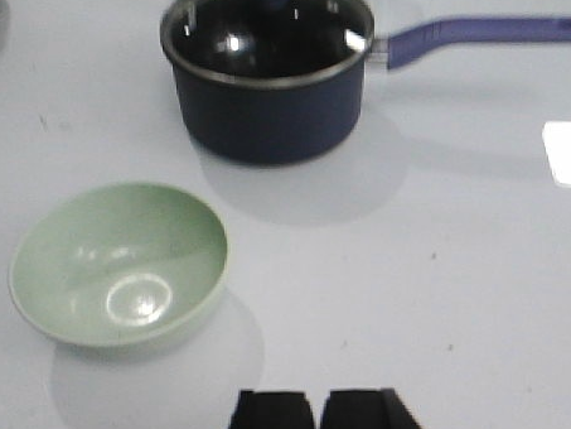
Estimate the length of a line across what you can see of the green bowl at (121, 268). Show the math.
Real size: about 13.4 cm
Edge pixels: (11, 265), (226, 265)
Size in pixels = 226 - 11 = 215 px
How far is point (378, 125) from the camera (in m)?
0.566
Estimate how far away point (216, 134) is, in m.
0.514
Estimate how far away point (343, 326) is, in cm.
43.1
